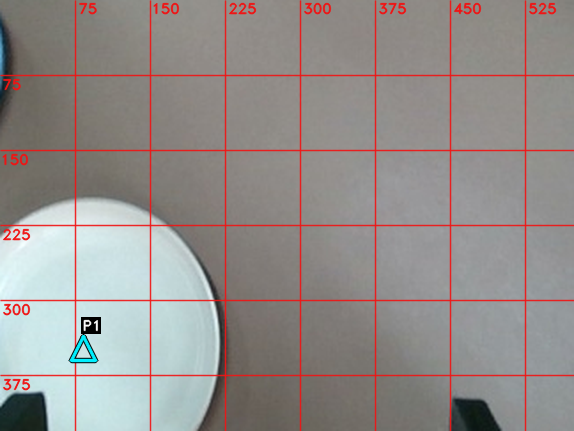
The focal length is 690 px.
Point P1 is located 35.2 cm from the end effector's fingertips.
